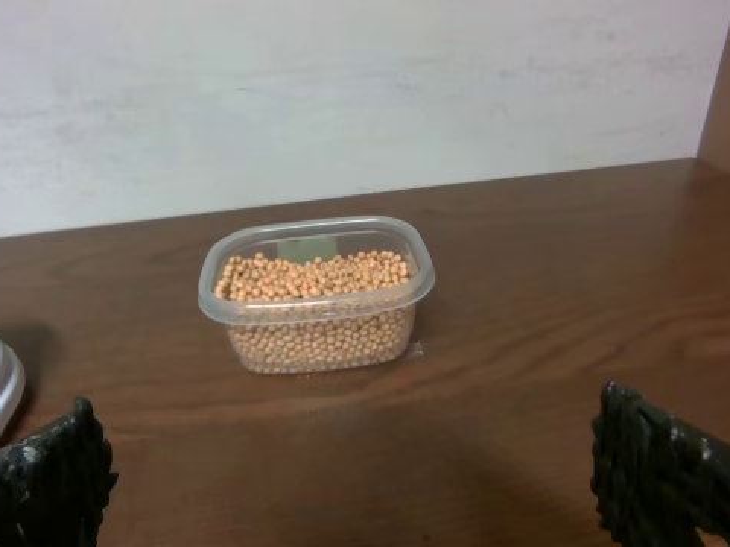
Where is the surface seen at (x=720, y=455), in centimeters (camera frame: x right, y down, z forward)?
(5.0, 2.5, 7.1)

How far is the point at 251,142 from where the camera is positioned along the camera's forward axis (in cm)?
57.3

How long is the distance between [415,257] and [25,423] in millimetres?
294

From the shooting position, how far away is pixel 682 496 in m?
0.074

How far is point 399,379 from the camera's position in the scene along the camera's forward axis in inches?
13.76

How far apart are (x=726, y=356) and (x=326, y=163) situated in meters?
0.434

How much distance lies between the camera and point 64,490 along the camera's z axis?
3.00 inches

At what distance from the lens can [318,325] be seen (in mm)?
321

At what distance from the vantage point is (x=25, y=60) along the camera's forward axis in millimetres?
485

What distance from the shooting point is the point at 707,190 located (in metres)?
0.602

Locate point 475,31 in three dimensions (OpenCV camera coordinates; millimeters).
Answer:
(124, -275, 562)

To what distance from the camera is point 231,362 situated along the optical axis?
1.212 ft

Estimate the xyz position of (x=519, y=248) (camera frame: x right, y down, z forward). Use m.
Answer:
(0.153, -0.025, 0.502)

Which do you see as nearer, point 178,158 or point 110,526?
point 110,526

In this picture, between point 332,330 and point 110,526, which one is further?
point 332,330

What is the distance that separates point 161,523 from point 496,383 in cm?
22.4

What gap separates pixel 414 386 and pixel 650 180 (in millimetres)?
478

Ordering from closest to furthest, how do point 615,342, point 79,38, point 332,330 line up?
point 332,330
point 615,342
point 79,38

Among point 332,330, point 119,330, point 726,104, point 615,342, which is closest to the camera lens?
point 332,330

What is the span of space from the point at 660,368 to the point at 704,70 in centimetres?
48.9

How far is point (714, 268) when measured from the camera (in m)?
0.460

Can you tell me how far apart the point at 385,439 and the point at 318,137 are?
1.285 ft

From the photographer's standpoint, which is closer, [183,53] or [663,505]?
[663,505]
